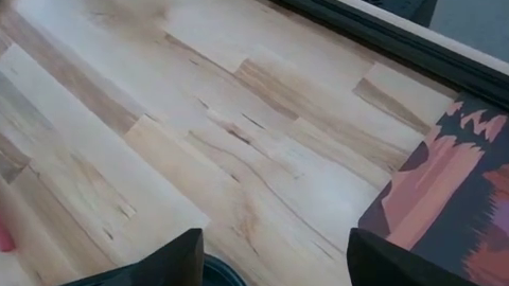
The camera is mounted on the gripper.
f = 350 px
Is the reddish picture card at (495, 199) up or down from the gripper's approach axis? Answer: down
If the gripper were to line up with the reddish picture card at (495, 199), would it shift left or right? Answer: right
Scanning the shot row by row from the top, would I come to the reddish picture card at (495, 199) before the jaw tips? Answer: yes
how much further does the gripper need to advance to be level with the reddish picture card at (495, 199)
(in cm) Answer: 15.2
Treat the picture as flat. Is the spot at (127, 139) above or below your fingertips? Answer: above
